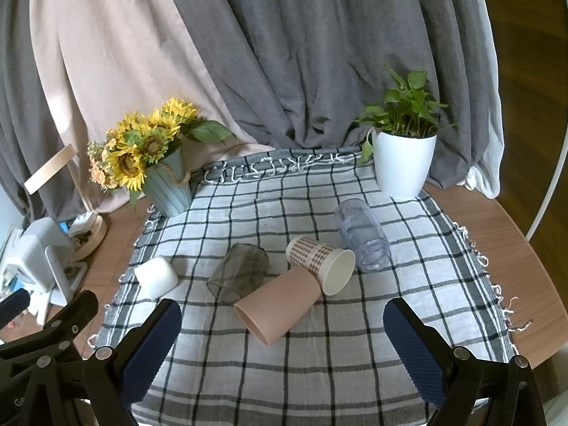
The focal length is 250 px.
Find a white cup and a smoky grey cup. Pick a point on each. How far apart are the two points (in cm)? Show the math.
White cup: pixel (156, 276), depth ~ 39.1 cm
Smoky grey cup: pixel (239, 272), depth ~ 42.7 cm
Gap in the image plane ~ 14.5 cm
Depth gap = 42.7 - 39.1 = 3.6 cm
Total distance = sqrt(gap in the image plane**2 + depth gap**2) = sqrt(14.5**2 + 3.6**2) = 14.9 cm
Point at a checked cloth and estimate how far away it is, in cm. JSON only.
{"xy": [319, 360], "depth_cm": 29.8}
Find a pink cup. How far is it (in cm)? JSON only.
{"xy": [278, 305], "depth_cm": 30.6}
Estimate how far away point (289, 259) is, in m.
0.402
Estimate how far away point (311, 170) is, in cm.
63.9
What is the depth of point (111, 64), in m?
0.413
